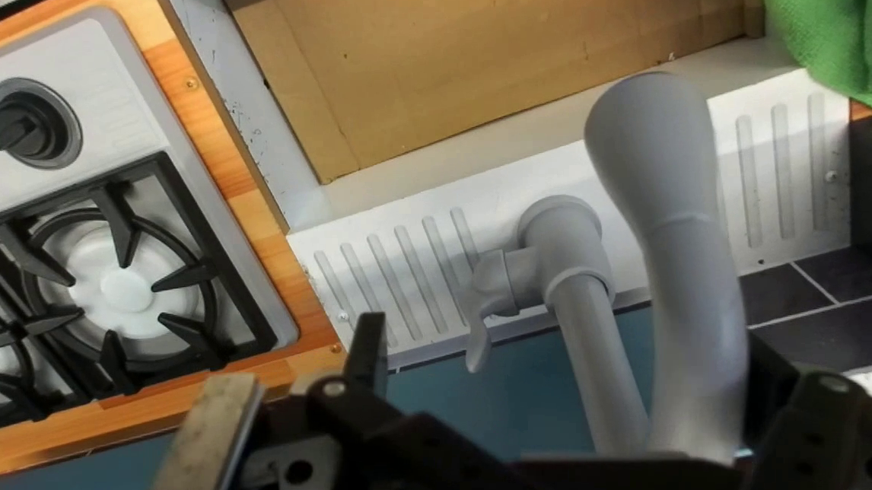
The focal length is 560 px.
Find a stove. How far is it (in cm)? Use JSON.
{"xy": [121, 284], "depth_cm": 33.0}
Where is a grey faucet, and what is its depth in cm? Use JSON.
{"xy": [592, 352], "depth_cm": 23.0}
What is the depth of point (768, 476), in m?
0.08
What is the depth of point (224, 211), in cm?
32.9
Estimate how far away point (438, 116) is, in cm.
39.6
